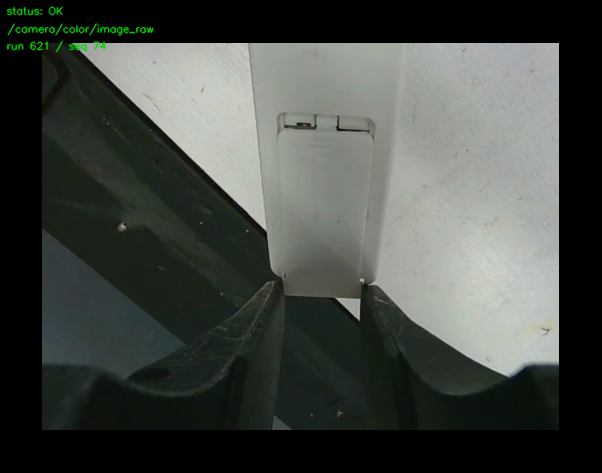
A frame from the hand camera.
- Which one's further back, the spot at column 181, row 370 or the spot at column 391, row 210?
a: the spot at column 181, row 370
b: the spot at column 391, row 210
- b
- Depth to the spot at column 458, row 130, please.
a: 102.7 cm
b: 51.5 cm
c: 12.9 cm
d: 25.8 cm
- d
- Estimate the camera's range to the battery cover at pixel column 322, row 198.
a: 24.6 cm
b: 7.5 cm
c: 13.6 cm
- c
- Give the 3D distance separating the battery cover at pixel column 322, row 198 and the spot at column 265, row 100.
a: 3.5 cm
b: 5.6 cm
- a
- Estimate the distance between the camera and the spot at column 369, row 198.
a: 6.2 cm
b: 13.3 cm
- b
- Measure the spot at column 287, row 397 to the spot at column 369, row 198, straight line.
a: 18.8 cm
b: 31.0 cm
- b
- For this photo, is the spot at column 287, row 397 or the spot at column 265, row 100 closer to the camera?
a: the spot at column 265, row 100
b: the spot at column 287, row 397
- a
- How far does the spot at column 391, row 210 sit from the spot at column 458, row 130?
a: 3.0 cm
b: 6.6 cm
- b
